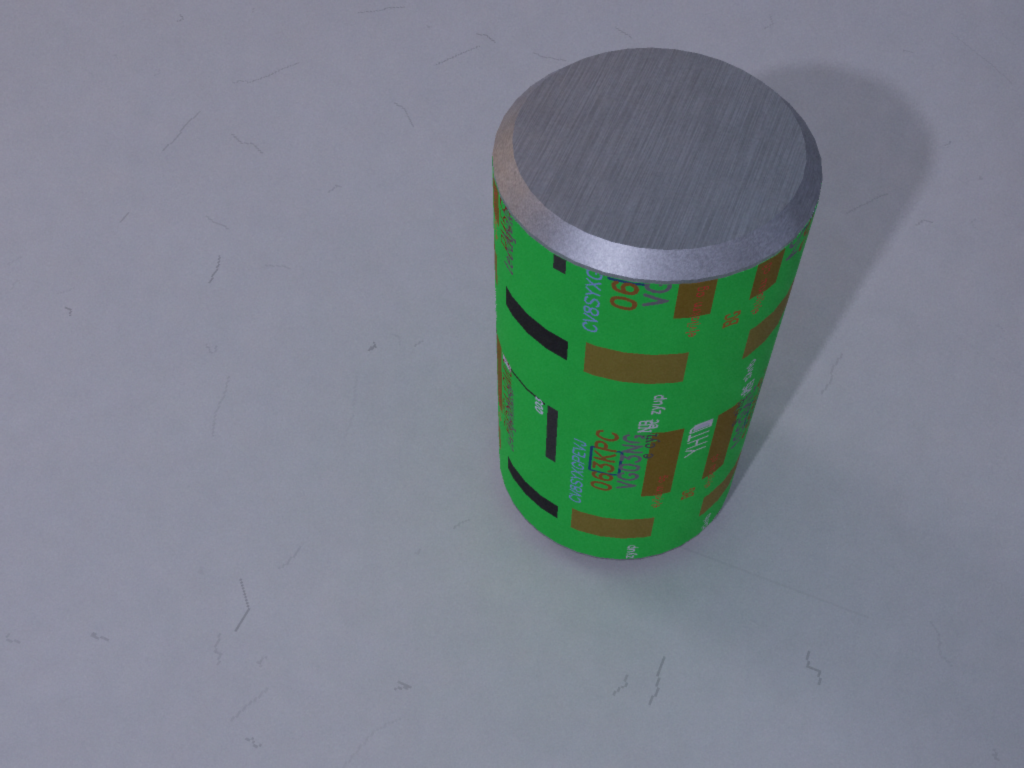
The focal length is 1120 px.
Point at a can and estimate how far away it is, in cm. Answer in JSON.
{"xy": [640, 289], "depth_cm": 20.8}
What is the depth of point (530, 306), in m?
0.230
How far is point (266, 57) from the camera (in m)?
0.426
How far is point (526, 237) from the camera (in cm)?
21.5
